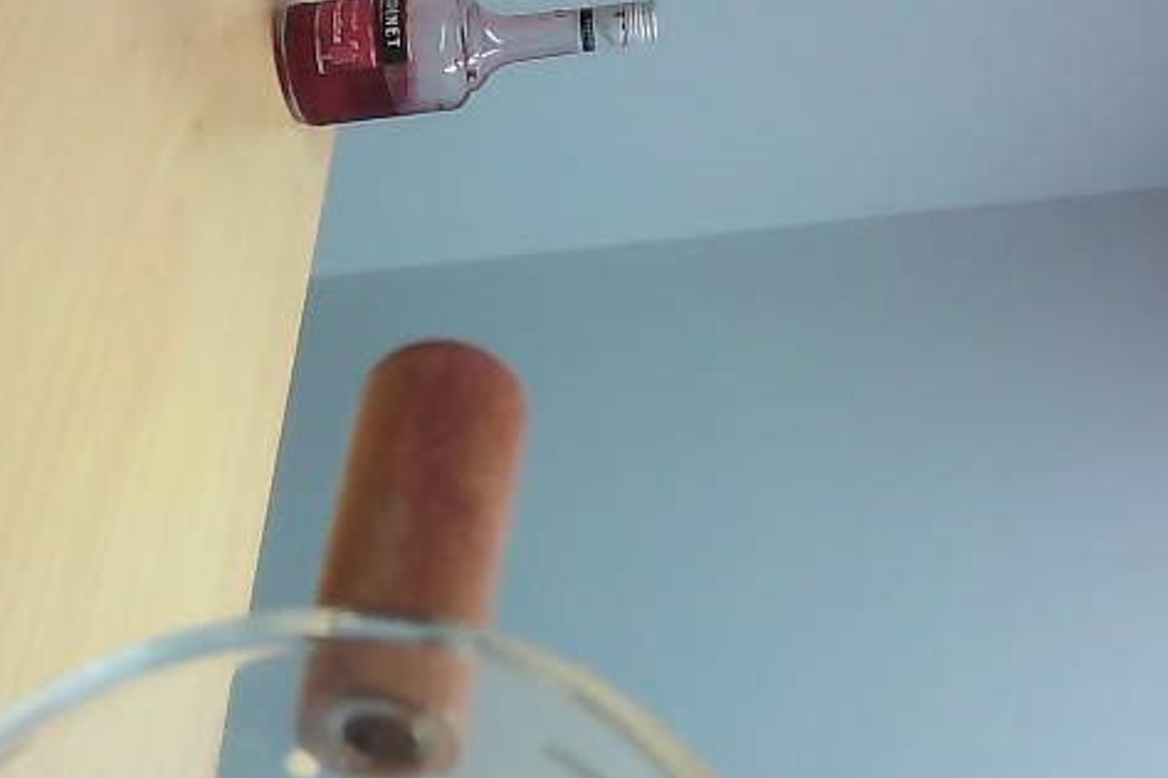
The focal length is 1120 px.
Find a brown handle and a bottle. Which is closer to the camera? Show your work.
Brown handle: at (423, 485), depth ≈ 10.3 cm
Bottle: at (364, 55), depth ≈ 81.0 cm
Comparison: 10.3 < 81.0
Answer: brown handle
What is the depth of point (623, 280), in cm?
214.8
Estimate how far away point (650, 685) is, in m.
1.663
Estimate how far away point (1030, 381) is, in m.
1.771
